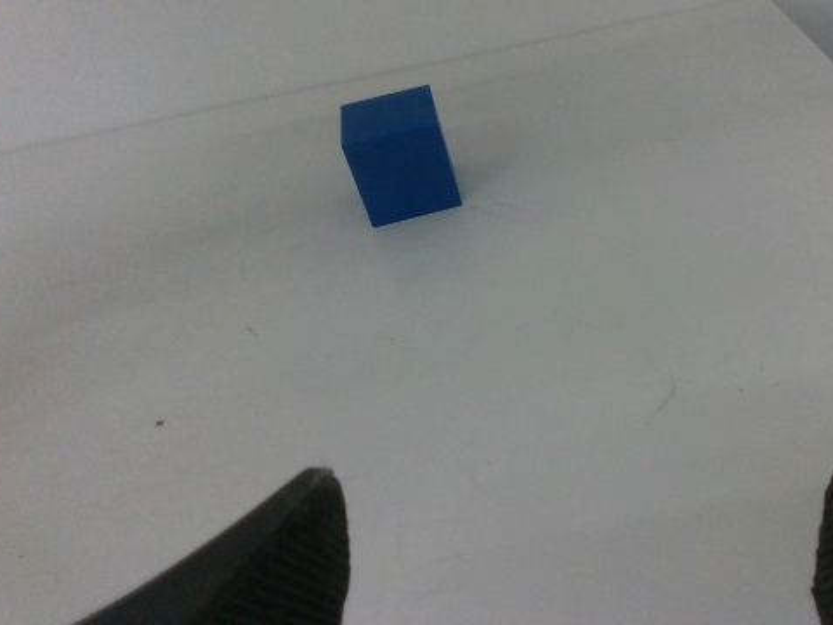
In the wrist camera view, aligning the jaws with the blue cube takes a move of 84 millimeters left and 14 millimeters up.
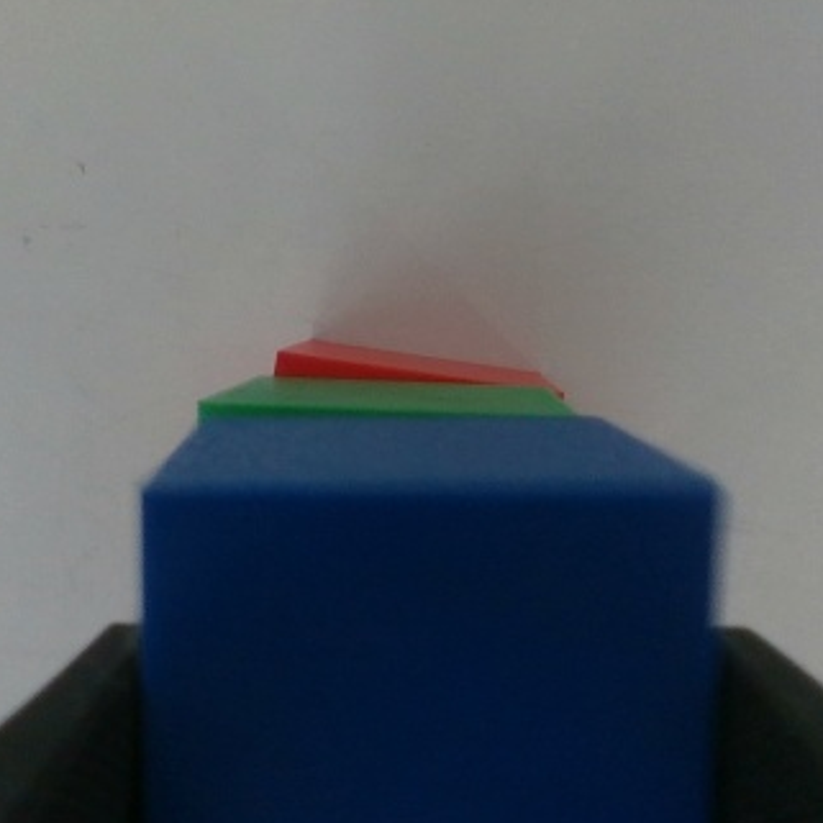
In the wrist camera view, aligning the jaws with the blue cube takes a move of 0 millimeters right and 18 millimeters up.
